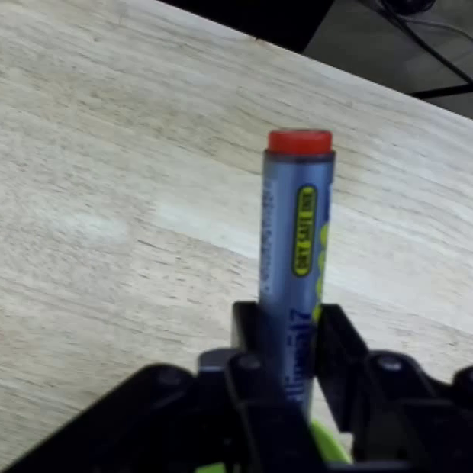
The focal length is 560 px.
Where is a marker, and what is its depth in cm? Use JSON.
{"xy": [297, 168], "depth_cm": 14.2}
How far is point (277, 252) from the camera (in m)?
0.151
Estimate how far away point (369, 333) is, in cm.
33.5
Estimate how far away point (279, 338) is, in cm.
15.9
